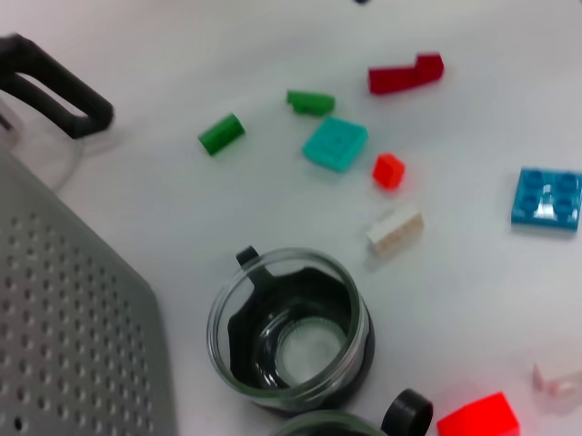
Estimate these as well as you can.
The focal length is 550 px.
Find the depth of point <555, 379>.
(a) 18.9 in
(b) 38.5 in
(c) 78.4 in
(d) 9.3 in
(d)

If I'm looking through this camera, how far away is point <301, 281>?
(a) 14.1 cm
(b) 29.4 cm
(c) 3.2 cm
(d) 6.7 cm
(b)

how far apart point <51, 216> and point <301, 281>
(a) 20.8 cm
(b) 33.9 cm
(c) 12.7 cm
(c)

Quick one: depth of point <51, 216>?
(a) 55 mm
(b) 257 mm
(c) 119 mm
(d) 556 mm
(b)

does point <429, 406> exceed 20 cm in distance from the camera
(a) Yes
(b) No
(a)

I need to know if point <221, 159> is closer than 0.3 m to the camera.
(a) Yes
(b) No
(b)

